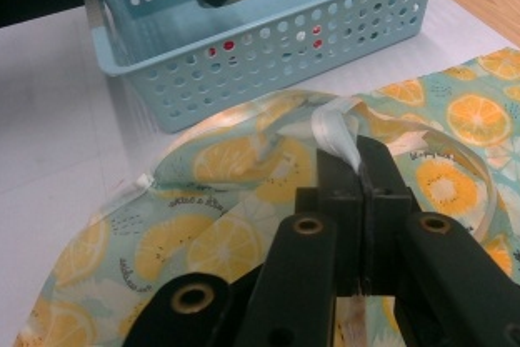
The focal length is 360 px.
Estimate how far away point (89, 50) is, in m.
0.394
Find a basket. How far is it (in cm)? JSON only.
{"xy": [202, 59], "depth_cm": 26.7}
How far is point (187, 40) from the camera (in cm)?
39.0
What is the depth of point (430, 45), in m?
0.360
